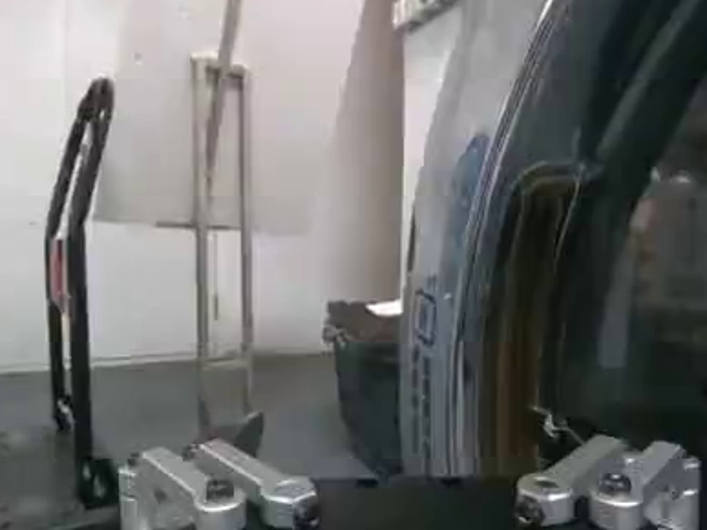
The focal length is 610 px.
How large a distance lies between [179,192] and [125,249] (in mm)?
1977

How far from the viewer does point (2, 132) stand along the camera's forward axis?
298.7 cm

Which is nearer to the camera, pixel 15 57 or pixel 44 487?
pixel 44 487

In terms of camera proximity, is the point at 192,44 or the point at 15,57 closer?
the point at 192,44

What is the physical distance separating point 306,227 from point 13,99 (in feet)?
7.25

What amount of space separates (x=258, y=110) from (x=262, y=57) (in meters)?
0.12

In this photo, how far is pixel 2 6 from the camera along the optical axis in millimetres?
2966

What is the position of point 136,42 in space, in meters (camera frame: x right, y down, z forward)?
(-0.432, -0.440, 1.223)

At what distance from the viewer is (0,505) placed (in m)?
0.98

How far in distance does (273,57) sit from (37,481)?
3.240ft

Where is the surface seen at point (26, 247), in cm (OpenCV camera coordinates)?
(-163.1, -8.5, 305.9)

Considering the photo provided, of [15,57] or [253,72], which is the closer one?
[253,72]

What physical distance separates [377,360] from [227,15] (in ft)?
2.96

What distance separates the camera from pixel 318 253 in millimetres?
3528

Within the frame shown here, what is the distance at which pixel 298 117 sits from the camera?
1470 millimetres

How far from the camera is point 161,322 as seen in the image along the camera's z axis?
10.690ft

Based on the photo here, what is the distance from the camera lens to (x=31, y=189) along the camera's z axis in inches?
120.45

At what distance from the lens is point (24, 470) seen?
1.14m

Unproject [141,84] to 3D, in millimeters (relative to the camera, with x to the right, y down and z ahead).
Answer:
(-431, -366, 1253)

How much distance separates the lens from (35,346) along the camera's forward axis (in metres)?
3.09

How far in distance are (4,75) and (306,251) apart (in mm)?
1725
